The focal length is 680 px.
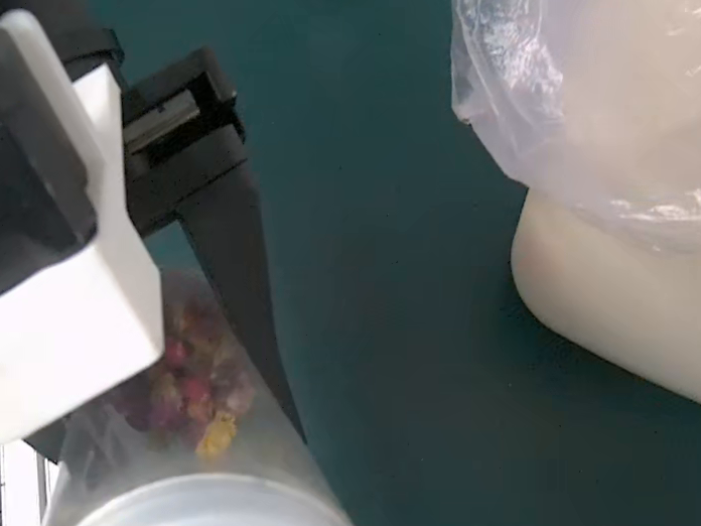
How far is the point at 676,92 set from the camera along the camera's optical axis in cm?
23.6

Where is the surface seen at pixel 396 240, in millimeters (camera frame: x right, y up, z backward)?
(26, 12, -481)

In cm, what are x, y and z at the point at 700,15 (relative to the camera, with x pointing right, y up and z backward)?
(9.4, 6.3, -22.4)

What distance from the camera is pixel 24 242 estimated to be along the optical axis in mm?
78

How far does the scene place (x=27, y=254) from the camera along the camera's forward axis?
0.08 metres

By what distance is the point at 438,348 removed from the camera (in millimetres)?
444

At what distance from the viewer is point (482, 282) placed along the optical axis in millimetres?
467

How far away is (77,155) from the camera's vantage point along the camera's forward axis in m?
0.08

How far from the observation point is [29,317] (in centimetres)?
8.2

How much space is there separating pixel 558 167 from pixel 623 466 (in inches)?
8.32

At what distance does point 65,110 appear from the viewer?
0.267 feet

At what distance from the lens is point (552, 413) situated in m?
0.43

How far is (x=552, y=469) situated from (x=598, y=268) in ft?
0.39

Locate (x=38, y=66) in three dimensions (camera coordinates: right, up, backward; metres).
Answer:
(-0.038, 0.022, -0.079)

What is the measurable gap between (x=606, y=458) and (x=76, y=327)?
0.39 metres
